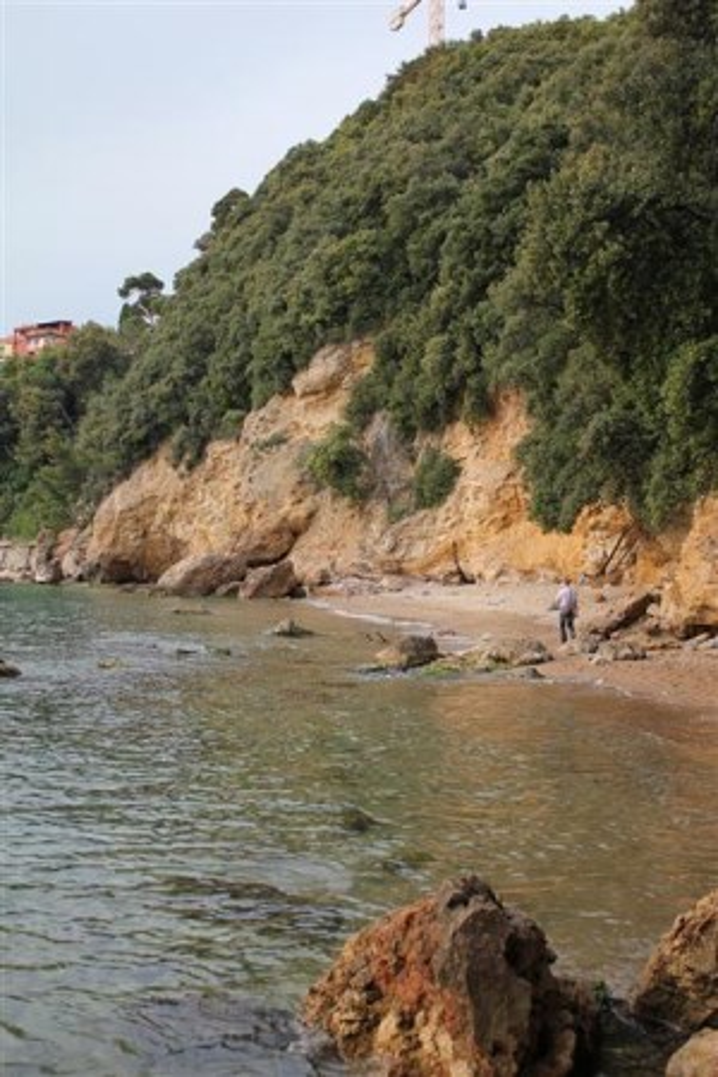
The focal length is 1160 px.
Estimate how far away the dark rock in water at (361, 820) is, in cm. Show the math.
Edges: (341, 816), (377, 824)
Physical size ≈ 36.3 cm
Size in pixels = √((377 − 341)² + (824 − 816)²) = 37 px
Distance = focal length × physical size / size in pixels = 1160 × 36.3 / 37 = 1138.1 cm
